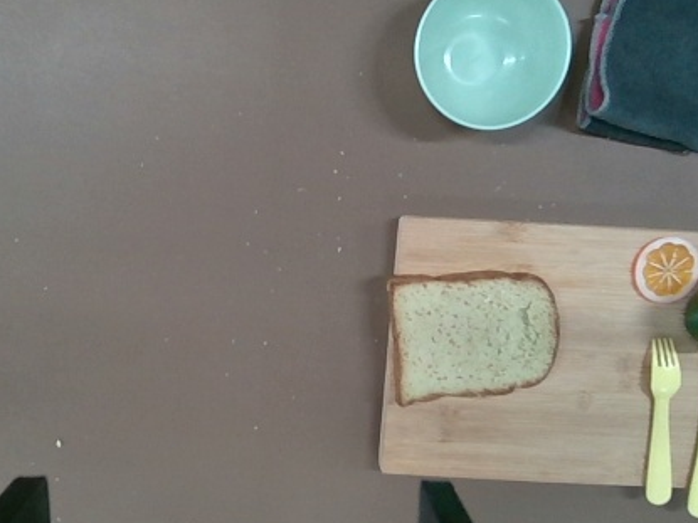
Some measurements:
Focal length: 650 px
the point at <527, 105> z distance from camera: 52.7 centimetres.
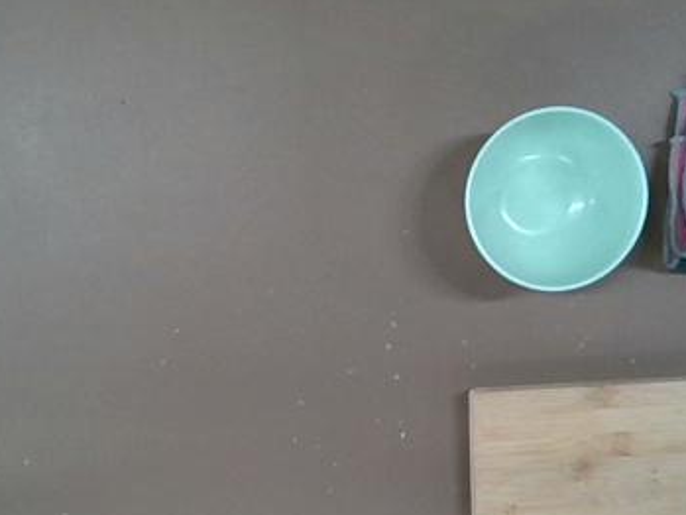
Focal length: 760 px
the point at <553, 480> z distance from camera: 55.2 centimetres.
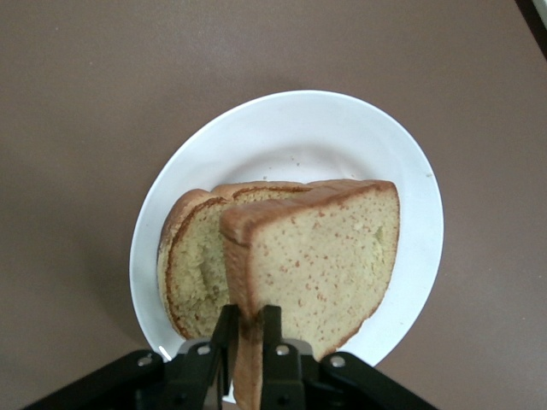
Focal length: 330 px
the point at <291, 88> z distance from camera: 22.6 centimetres.
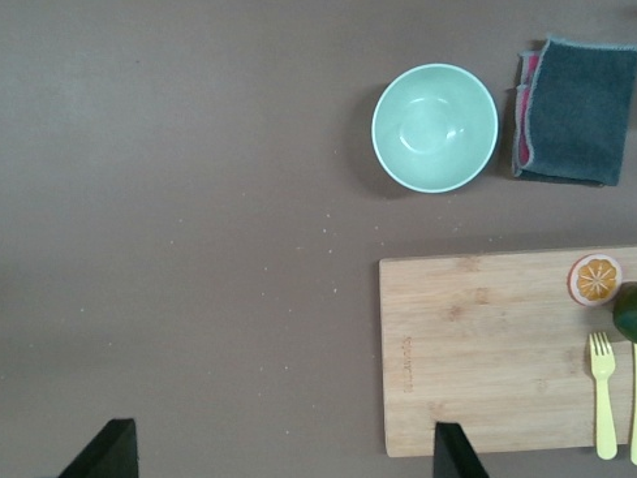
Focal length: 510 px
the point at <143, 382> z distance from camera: 58.7 centimetres.
